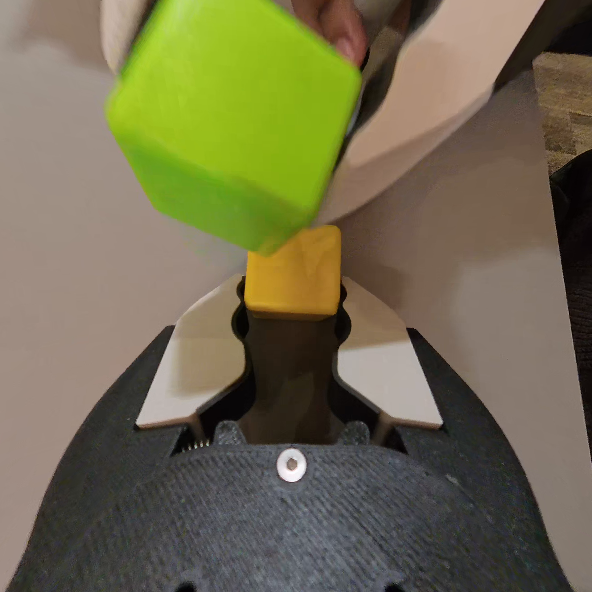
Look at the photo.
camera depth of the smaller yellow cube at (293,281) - 4 in
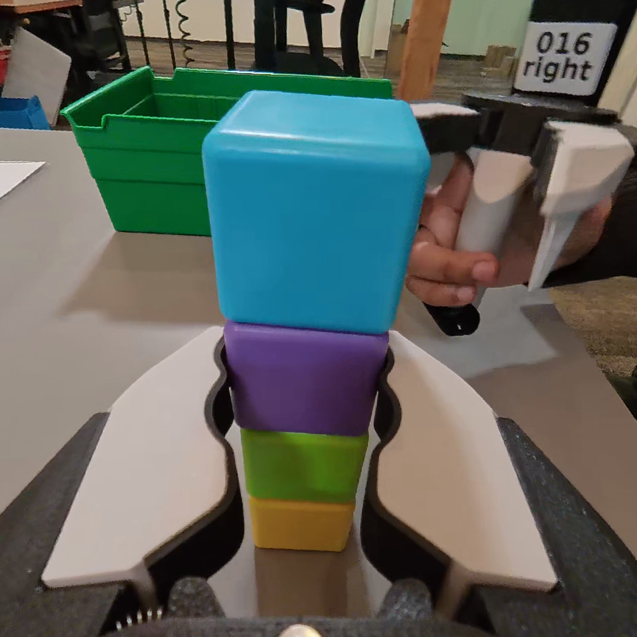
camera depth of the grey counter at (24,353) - 11 in
